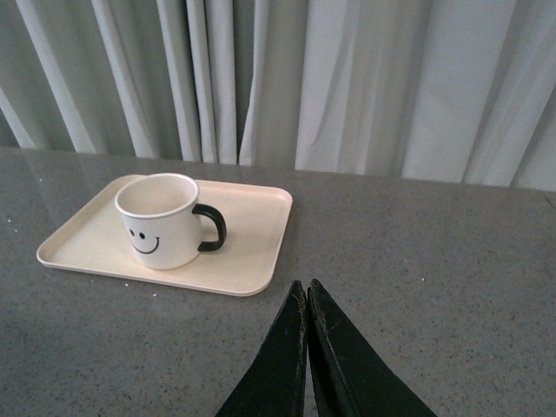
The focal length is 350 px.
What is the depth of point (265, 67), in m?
0.54
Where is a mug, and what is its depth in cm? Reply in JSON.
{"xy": [176, 241], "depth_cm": 39.1}
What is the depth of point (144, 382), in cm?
30.5
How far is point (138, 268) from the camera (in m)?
0.42
